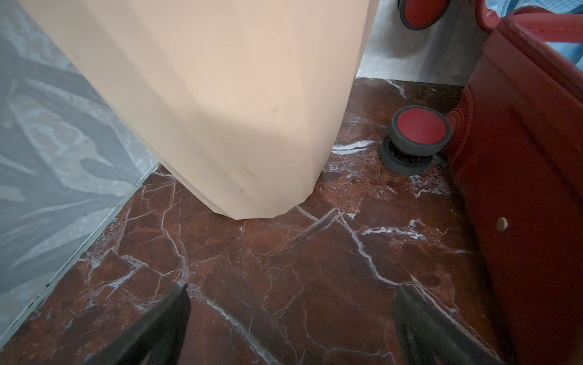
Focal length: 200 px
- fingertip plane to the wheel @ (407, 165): 5.6 inches
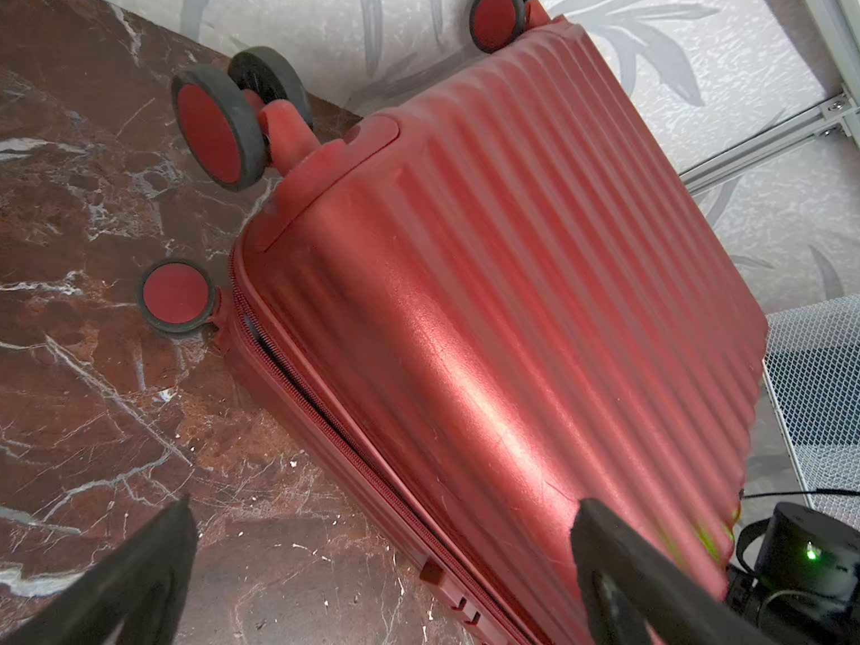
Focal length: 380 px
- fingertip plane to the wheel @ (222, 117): 5.0 inches
